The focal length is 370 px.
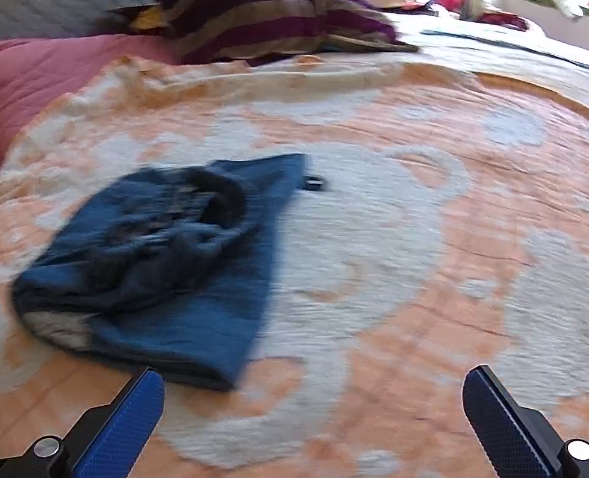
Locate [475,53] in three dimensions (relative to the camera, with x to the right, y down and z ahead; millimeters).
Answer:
(458, -493, 794)

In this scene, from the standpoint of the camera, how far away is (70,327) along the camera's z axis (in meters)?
0.201

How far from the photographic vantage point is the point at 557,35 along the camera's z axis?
70.24 inches

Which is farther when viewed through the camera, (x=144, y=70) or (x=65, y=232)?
(x=144, y=70)

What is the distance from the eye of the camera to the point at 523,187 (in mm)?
318

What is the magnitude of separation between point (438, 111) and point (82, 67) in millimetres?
658

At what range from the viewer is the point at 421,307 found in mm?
220

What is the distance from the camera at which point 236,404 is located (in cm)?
17.2

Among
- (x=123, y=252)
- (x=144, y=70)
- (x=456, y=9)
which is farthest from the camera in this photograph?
(x=456, y=9)

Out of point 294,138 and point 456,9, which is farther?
point 456,9

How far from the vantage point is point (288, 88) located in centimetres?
56.0

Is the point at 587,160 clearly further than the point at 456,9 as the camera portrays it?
No

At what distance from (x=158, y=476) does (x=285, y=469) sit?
0.063 meters

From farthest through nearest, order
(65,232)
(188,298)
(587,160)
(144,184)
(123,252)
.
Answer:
(587,160) → (144,184) → (65,232) → (188,298) → (123,252)

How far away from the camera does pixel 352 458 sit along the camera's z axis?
0.146m

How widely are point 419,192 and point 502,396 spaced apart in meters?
0.266

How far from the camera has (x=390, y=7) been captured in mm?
1540

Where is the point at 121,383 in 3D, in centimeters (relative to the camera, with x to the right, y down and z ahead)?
(-10.2, 8.3, 18.9)

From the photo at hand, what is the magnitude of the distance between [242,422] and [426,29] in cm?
128.8

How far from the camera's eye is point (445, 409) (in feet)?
0.525

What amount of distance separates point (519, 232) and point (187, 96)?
0.562 metres

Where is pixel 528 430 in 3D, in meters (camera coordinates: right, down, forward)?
(0.054, 0.043, 0.065)

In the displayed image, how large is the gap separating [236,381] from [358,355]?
0.221ft
